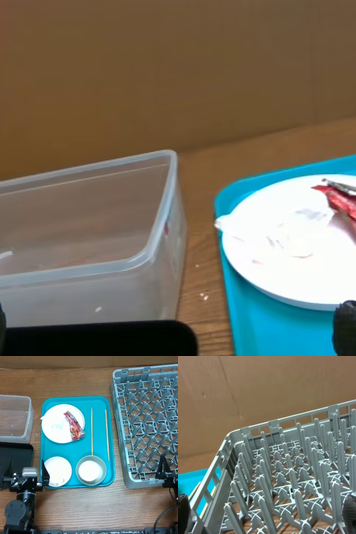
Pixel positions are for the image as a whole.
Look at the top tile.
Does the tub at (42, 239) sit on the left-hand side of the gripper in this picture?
Yes
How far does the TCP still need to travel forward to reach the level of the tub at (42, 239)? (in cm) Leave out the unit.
32
